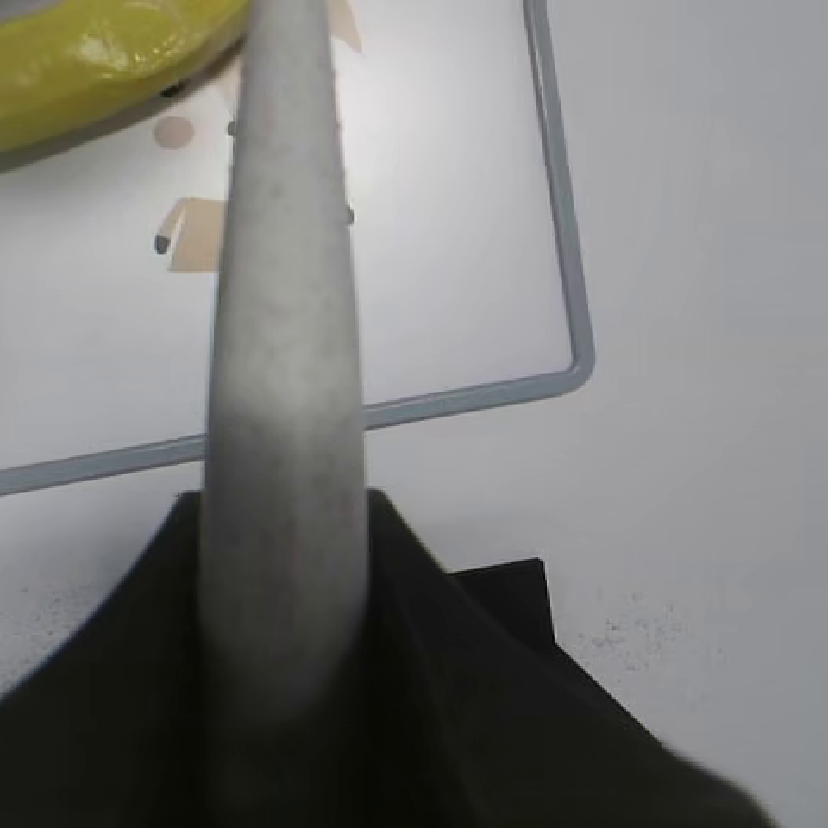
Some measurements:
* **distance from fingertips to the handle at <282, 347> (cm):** 4
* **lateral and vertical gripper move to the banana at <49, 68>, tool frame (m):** 0.07 to the left / 0.05 up
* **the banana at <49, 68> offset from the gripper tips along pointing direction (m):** 0.17
